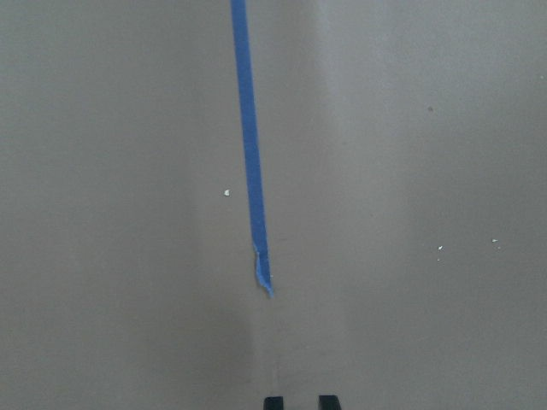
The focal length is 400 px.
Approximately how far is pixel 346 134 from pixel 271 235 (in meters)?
0.08

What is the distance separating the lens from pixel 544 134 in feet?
0.86

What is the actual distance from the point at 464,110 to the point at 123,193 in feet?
0.76

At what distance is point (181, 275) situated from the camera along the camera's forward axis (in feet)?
0.85

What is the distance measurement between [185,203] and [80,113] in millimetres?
92

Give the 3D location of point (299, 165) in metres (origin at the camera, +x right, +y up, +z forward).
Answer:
(0.017, 0.027, 0.261)

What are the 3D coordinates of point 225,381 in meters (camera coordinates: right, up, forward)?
(-0.031, -0.113, 0.256)

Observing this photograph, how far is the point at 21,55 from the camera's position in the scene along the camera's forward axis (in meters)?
0.26

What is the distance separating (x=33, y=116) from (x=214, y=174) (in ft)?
0.41

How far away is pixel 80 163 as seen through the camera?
26.1cm

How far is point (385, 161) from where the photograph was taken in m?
0.26

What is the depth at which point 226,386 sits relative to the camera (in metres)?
0.26

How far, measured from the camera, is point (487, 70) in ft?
0.86

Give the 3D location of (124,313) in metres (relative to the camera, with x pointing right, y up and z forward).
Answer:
(-0.097, -0.070, 0.258)

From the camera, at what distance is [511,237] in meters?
0.26

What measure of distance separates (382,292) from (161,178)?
0.16 meters

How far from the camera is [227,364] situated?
25.6 centimetres

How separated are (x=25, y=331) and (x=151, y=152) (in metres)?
0.14
